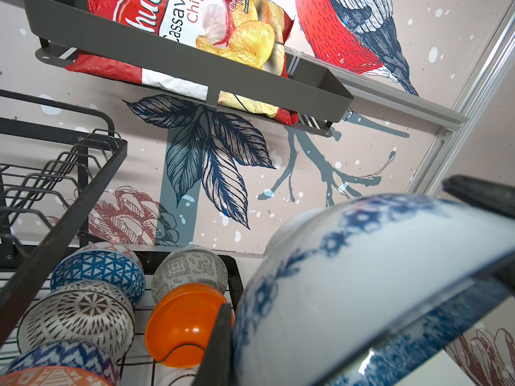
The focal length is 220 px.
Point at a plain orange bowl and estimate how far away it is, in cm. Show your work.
Location: (183, 317)
Endpoints: (164, 364), (200, 283)
Apparent span = sqrt((200 - 164)^2 + (364 - 283)^2) = 89 px
True span: about 11.1 cm
Distance from the camera = focal length * true span / apparent span = 220 * 11.1 / 89 = 27.4 cm
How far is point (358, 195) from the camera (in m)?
0.592
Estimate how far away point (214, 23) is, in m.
0.284
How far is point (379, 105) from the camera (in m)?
0.499
